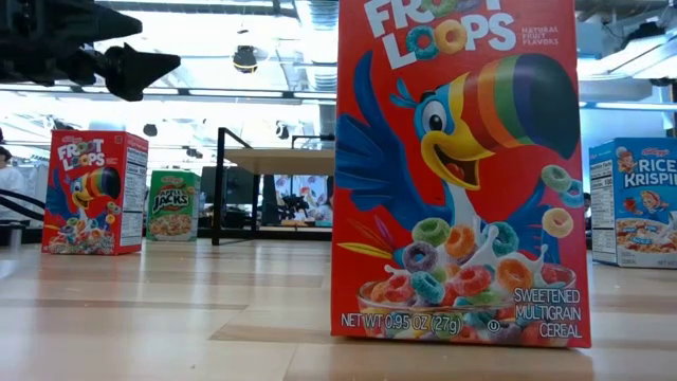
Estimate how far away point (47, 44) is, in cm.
30.0
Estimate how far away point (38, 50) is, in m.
0.305
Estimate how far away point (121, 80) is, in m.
0.418
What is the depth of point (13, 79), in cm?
36.5
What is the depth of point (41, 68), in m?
0.354
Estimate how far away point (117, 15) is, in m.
0.324
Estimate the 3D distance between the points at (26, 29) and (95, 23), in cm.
5.6
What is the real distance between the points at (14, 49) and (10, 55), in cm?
0.8
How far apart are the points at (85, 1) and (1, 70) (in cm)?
11.3
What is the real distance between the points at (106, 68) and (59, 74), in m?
0.055
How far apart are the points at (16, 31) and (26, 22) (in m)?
0.028
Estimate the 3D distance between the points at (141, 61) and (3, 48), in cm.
12.0
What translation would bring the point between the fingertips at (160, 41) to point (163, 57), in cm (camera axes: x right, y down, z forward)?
-1.6, 0.2, 3.9
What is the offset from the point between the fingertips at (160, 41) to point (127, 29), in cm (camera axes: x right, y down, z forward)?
-0.8, 0.7, -4.5
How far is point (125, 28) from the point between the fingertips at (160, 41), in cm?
4.7
